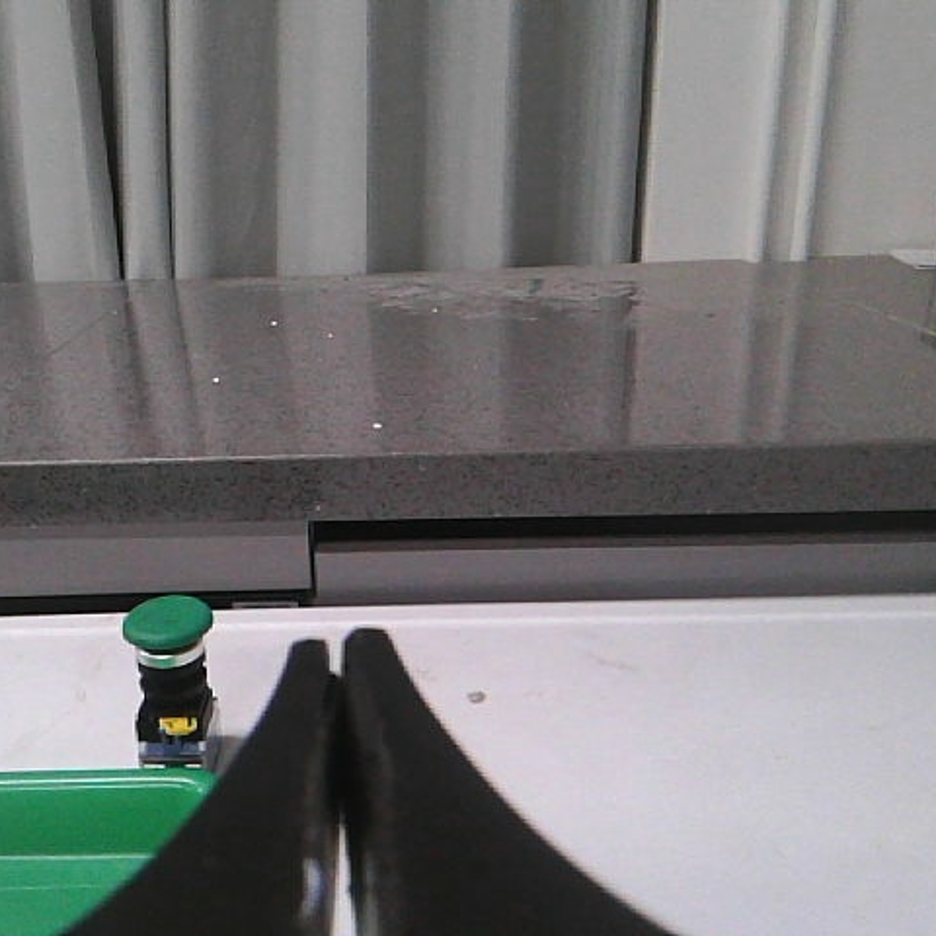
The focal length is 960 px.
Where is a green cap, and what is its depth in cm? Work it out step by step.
Location: (168, 623)
Edges: (123, 623), (211, 623)
Span in pixels = 211 - 123 = 88 px
Real span ≈ 3.8 cm
Distance from the camera = focal length × real span / span in pixels = 960 × 3.8 / 88 = 41.5 cm
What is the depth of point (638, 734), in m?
0.448
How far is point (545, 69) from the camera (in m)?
1.077
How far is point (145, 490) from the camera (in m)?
0.538
